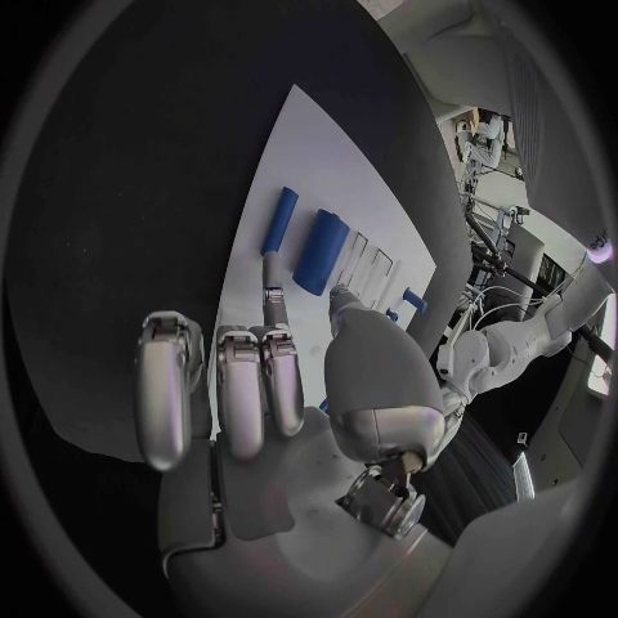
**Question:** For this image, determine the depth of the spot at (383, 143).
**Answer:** The distance from the camera to the spot at (383, 143) comes out to 15.9 centimeters.

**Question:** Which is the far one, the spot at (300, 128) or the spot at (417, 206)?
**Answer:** Of the spot at (300, 128) and the spot at (417, 206), the more remote from the camera is the spot at (417, 206).

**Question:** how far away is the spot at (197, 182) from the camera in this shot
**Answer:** The distance from the camera to the spot at (197, 182) is 10.7 centimeters.

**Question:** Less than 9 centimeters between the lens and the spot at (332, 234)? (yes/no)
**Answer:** no

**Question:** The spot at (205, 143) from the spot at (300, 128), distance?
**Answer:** As the crow flies, the spot at (205, 143) to the spot at (300, 128) is 8.0 centimeters.

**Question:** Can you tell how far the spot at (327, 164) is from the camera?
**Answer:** In this image, the depth of the spot at (327, 164) is roughly 14.4 centimeters.

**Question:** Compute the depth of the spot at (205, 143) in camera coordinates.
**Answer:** The distance between the lens and the spot at (205, 143) is 9.7 centimeters.

